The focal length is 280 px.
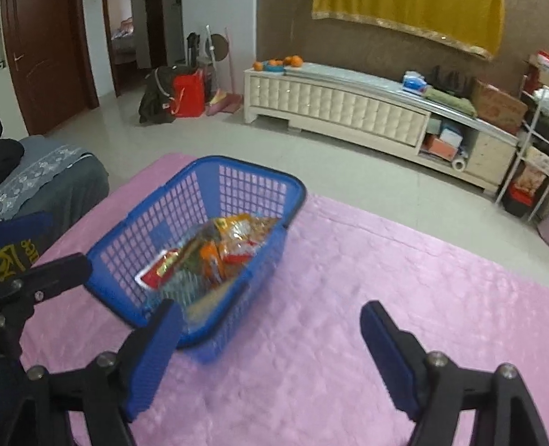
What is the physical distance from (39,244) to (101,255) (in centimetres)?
52.6

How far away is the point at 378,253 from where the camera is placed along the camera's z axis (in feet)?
1.42

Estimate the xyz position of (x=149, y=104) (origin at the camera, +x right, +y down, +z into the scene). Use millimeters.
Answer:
(-869, -836, 1665)

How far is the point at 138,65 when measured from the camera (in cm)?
301.3

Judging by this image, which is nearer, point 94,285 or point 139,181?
point 94,285

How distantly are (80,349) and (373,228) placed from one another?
51.3 centimetres

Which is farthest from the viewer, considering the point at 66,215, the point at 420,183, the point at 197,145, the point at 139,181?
the point at 197,145

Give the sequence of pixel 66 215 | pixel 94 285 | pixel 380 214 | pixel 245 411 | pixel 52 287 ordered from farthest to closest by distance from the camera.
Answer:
1. pixel 380 214
2. pixel 66 215
3. pixel 245 411
4. pixel 94 285
5. pixel 52 287

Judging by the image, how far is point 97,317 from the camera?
0.32m

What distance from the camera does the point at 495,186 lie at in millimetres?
1243

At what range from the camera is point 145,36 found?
8.653 feet

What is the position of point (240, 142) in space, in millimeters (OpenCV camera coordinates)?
(-197, -475, 1566)

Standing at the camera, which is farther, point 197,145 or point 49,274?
point 197,145

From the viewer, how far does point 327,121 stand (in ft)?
5.00

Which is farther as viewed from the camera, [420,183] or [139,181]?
[420,183]

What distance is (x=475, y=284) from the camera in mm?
380

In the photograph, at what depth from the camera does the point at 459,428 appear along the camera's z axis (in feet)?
0.71

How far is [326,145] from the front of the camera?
1552mm

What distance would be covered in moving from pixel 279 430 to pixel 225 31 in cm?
218.2

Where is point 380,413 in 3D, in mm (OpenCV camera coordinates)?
(125, 222, 249)

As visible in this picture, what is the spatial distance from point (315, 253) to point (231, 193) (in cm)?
16.0

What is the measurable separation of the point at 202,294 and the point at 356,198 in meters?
1.03

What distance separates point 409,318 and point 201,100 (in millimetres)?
1926
